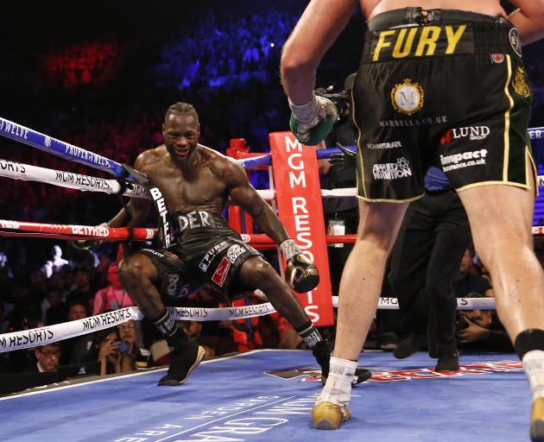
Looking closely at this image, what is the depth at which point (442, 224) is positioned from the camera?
238 centimetres

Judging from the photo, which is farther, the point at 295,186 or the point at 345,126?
the point at 345,126

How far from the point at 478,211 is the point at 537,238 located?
6.04ft

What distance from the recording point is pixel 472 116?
1.15m

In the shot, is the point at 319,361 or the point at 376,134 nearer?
the point at 376,134

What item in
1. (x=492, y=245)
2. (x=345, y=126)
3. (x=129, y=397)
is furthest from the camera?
(x=345, y=126)

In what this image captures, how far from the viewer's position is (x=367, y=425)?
132 centimetres

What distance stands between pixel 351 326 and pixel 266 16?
23.4 feet

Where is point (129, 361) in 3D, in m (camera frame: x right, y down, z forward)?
(-0.55, 0.54, 2.76)

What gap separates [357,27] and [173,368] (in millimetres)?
6201

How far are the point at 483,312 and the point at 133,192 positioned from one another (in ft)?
5.04

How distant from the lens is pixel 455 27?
1.16 metres

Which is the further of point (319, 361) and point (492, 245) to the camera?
point (319, 361)

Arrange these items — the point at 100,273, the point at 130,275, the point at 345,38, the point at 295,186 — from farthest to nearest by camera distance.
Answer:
the point at 345,38
the point at 100,273
the point at 295,186
the point at 130,275

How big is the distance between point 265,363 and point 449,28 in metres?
1.61

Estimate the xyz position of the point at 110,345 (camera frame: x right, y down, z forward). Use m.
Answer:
(-0.66, 0.51, 2.90)

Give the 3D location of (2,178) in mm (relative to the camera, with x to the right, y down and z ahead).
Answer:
(-2955, -468, 7789)

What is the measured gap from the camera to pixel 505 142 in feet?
3.65

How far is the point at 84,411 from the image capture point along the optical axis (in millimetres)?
1564

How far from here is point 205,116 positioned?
8039 millimetres

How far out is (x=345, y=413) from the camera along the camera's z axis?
1339 mm

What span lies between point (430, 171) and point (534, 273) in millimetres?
1452

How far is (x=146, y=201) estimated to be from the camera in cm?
238
